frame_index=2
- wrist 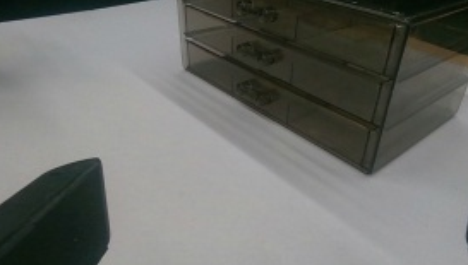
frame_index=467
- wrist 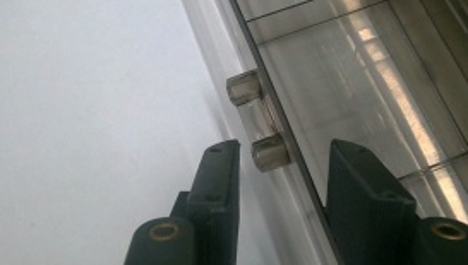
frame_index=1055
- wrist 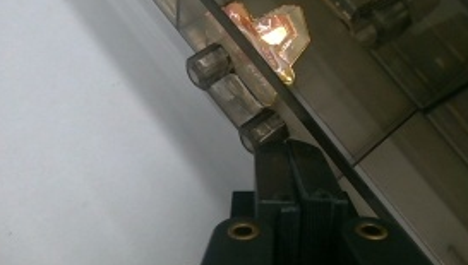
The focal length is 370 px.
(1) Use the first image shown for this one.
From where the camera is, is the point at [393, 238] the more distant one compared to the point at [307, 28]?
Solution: no
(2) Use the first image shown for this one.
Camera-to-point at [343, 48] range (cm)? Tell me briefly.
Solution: About 23.4 cm.
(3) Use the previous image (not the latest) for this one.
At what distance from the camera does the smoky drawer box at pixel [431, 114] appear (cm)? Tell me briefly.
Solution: Maybe 13.3 cm.
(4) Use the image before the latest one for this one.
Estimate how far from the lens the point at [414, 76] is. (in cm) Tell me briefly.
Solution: 13.9 cm or so.
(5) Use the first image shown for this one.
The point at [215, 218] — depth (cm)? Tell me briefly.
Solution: The camera is 21.8 cm from the point at [215, 218].
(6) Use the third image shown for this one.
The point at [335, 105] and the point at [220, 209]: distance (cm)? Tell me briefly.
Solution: Somewhere around 4.8 cm.
